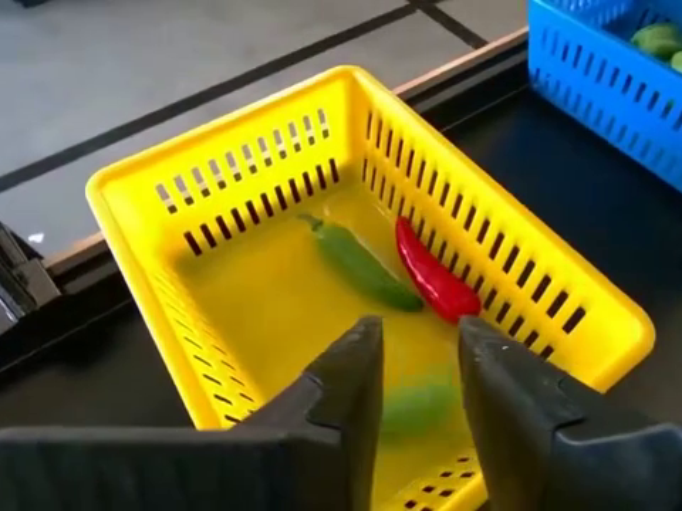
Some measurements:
Operator: Which one, the yellow basket seen at (269, 171) or the red chilli seen at (434, 277), is closer to the gripper's fingertips?
Robot: The red chilli
Operator: What direction should the gripper shift laterally to get farther from the green chilli seen at (355, 266)?
Robot: Right
Operator: Would the fingertips stop short of being level with the green chilli seen at (355, 266) if the gripper moved 100 mm the way it points?
Robot: Nope
Operator: On the screen, to get to the yellow basket seen at (269, 171), which vertical direction does the green chilli seen at (355, 266) need to take?
Robot: Up
